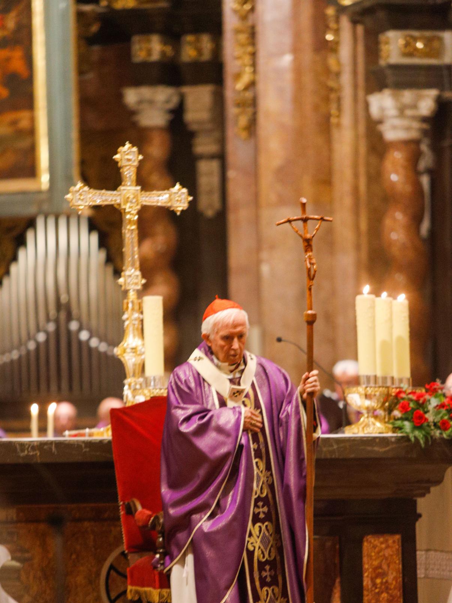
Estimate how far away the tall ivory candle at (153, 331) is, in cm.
1192.2
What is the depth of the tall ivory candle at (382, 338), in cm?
1188.3
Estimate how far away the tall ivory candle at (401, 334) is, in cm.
1196.9
